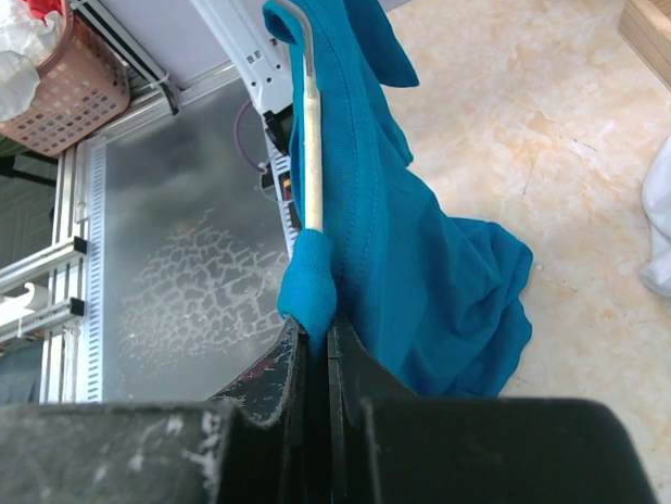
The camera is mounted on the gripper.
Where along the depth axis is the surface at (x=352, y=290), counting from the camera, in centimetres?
14.7 cm.
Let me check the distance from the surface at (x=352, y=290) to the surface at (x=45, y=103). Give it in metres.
0.883 m.
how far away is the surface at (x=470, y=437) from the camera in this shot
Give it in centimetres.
3.2 cm.
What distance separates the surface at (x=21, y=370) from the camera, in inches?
32.6 in.
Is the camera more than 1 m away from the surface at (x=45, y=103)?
Nope.
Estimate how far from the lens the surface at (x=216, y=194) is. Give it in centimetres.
70.8 cm.
